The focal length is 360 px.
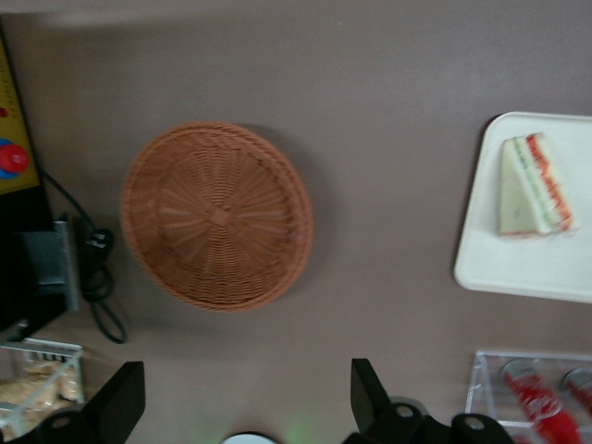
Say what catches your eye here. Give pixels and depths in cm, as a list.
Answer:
- basket [217, 215]: 56.5 cm

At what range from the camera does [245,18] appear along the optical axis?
489 mm

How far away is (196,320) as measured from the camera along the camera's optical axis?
2.127 ft

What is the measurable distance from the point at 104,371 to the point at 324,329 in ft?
1.485

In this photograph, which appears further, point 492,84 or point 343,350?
point 343,350

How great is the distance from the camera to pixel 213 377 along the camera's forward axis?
0.683 metres

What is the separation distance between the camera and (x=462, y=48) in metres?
0.469

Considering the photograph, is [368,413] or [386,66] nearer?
[368,413]

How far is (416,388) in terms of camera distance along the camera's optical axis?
0.635 meters

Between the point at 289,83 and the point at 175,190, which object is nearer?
the point at 289,83

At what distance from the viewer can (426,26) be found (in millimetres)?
466

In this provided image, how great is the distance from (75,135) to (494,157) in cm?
63.7

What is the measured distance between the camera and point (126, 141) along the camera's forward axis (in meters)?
0.561

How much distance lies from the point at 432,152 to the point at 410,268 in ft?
0.602

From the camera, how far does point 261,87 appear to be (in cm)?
51.3

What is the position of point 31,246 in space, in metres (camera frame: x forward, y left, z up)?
(0.565, 0.422, -0.032)

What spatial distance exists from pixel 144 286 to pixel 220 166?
0.272 meters

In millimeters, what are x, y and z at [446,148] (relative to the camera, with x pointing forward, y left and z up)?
(509, -210, 111)
